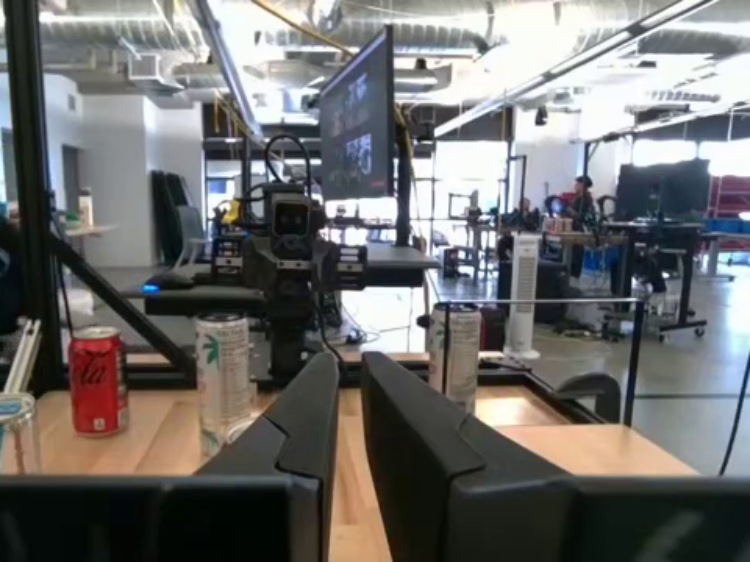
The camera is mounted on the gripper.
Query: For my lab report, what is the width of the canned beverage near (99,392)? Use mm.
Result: 59
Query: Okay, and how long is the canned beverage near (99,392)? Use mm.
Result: 127
